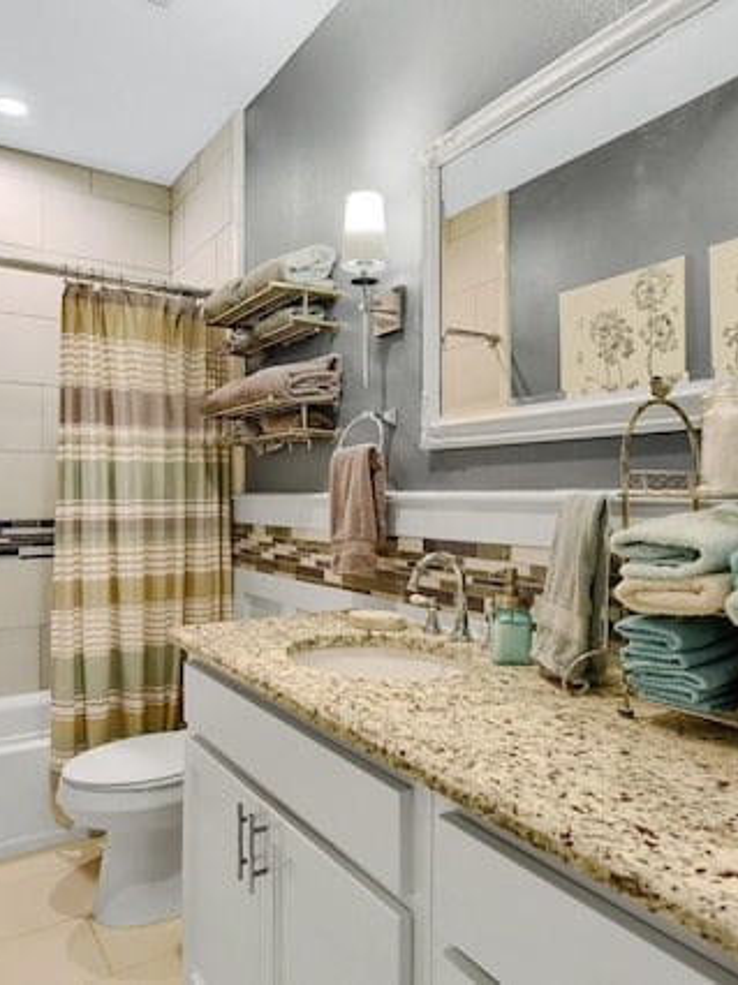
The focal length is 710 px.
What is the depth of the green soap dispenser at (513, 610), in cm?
130.4
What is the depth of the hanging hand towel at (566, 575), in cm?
116.2
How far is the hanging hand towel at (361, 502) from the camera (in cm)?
175.0
